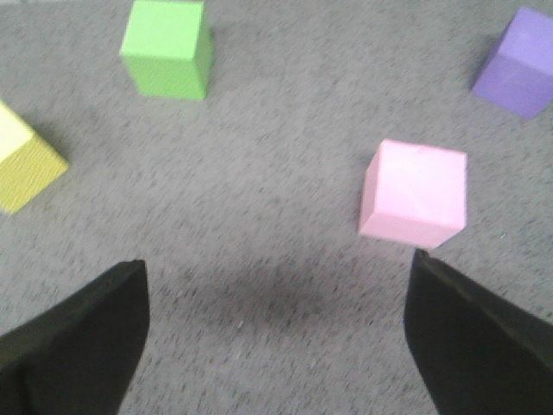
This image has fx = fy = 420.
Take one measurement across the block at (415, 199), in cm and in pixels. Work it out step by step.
Physical size ≈ 7.9 cm
Opposite edges: (408, 242), (424, 145)
Apparent size = √((424 - 408)² + (242 - 145)²) = 98 px
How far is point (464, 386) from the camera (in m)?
0.083
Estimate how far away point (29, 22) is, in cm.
43.5
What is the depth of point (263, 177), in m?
0.372
